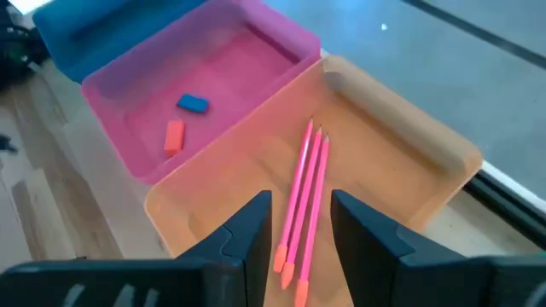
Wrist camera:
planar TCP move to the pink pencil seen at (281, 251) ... left: 0.7 cm and down: 13.4 cm
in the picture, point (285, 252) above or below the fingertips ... below
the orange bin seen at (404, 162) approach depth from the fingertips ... 19.0 cm
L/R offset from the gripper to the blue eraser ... left: 13.3 cm
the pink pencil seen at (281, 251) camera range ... 27.8 cm
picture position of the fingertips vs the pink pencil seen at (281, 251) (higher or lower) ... higher
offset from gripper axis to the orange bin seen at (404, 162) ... right: 13.0 cm and down: 6.1 cm
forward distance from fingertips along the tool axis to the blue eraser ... 28.9 cm
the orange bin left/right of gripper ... right
